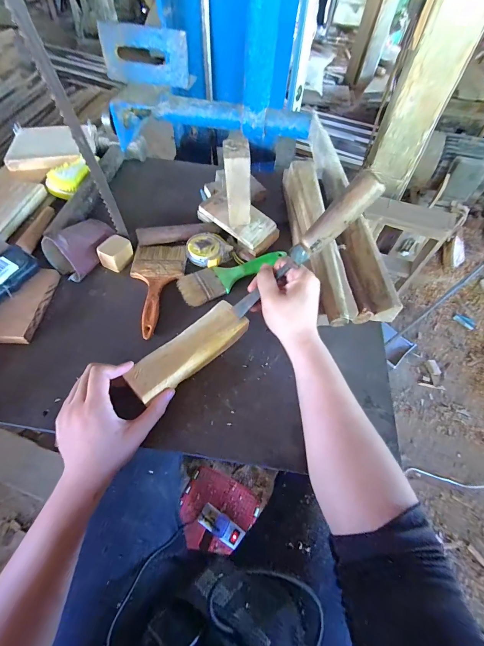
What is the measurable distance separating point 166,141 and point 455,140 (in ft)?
3.701

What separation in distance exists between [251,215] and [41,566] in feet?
1.797

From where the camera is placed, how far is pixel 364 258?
1.693 ft

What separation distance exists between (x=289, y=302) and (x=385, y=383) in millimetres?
191

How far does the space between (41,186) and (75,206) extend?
0.101 metres

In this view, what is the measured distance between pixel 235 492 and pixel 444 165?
55.93 inches

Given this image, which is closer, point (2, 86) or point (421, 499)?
point (421, 499)

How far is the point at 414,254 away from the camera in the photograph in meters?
1.368

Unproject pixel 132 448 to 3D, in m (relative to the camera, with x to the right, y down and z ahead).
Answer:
(-0.126, 0.144, 0.333)

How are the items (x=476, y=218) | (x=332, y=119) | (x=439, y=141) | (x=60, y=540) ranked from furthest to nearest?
(x=332, y=119) > (x=476, y=218) > (x=439, y=141) > (x=60, y=540)

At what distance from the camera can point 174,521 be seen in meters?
0.463

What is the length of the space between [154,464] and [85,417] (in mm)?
207

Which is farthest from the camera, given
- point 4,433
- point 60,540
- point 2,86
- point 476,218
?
point 476,218

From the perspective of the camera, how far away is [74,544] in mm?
307

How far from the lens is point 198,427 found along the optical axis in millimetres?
367

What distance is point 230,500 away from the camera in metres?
0.792

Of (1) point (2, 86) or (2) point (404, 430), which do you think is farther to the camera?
(1) point (2, 86)

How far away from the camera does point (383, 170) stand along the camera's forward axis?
107.5 centimetres

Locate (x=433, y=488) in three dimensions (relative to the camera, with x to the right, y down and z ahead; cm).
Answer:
(70.1, 60.7, 106.4)

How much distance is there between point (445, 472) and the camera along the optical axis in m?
1.112

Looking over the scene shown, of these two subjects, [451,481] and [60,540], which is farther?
[451,481]

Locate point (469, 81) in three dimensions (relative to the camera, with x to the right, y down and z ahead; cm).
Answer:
(85.9, -90.9, 109.5)

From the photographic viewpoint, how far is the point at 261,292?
37.3cm
